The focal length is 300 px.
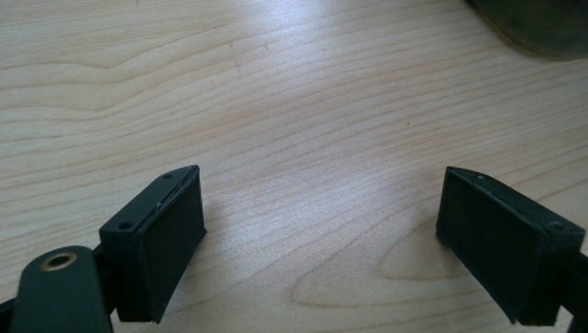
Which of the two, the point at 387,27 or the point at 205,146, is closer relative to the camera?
the point at 205,146

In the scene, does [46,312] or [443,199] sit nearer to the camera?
[46,312]

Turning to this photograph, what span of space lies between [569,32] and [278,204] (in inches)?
6.02

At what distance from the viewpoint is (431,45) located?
0.480 ft

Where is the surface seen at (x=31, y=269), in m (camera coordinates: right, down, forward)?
(-0.050, 0.020, 0.057)

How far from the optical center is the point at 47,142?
0.391 feet

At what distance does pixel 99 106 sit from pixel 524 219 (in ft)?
0.496

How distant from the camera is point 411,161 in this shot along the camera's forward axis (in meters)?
0.115

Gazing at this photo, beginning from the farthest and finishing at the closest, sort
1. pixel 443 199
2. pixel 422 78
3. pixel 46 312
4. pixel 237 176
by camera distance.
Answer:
pixel 422 78 → pixel 237 176 → pixel 443 199 → pixel 46 312

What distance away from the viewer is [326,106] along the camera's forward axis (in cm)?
12.8

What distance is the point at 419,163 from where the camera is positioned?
115 millimetres

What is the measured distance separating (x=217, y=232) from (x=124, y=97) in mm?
76

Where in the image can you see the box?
[541,24]

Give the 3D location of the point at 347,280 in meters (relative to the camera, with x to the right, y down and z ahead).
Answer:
(0.017, 0.036, 0.094)

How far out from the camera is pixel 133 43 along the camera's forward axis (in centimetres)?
14.6

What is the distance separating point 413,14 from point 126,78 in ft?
0.478

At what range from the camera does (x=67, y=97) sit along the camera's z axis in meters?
0.130

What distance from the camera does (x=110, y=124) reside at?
123 millimetres
